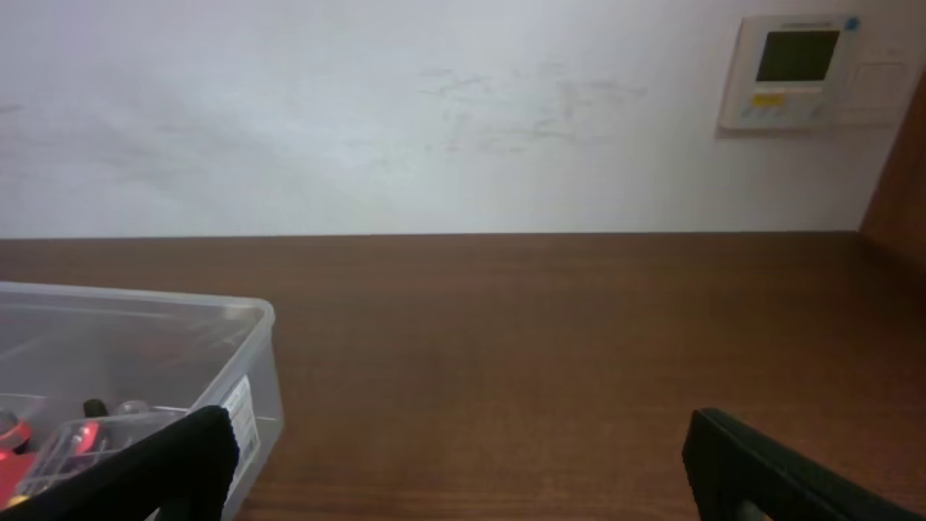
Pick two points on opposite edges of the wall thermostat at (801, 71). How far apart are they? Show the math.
Real size ≈ 13.4 cm
Endpoints: (731, 71), (845, 71)
Size in pixels = 845 − 731 = 114 px
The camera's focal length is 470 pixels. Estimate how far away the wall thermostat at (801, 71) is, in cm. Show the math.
Depth = focal length × real size ÷ size in pixels = 470 × 13.4 ÷ 114 = 55.2 cm
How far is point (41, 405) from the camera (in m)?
0.36
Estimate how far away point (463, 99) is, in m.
0.56
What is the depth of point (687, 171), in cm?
60.6
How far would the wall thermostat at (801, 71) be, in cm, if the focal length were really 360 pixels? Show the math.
Depth = focal length × real size ÷ size in pixels = 360 × 13.4 ÷ 114 = 42.3 cm
